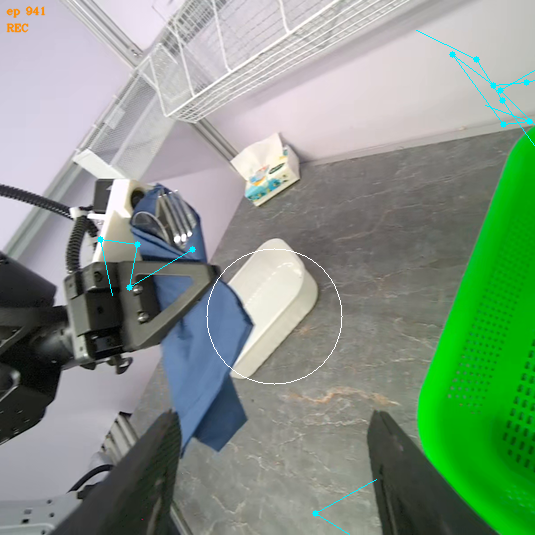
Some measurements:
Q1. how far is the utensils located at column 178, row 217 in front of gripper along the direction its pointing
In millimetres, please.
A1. 169

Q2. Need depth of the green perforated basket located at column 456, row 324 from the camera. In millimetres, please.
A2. 282

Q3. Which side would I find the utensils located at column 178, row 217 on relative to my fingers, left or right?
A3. left

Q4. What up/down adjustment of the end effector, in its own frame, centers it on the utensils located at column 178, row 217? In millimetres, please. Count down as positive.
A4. -5

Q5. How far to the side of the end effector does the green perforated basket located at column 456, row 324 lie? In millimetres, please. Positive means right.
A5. 174

